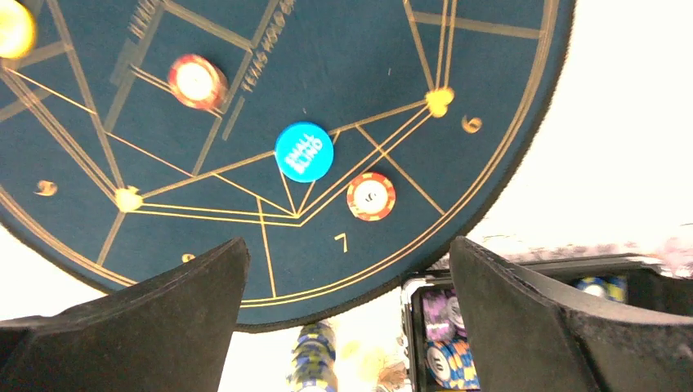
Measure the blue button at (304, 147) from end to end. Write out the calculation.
True size ≈ 5.2 cm
Opposite edges: (304, 122), (304, 182)
Apparent size = 182 − 122 = 60 px
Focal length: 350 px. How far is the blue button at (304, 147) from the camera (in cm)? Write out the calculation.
Distance from the camera = focal length × true size / apparent size = 350 × 5.2 / 60 = 30.3 cm
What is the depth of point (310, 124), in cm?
30.1
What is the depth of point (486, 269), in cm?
10.8
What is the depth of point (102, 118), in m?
0.314
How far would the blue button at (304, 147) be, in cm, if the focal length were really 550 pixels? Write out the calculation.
Distance from the camera = focal length × true size / apparent size = 550 × 5.2 / 60 = 47.7 cm
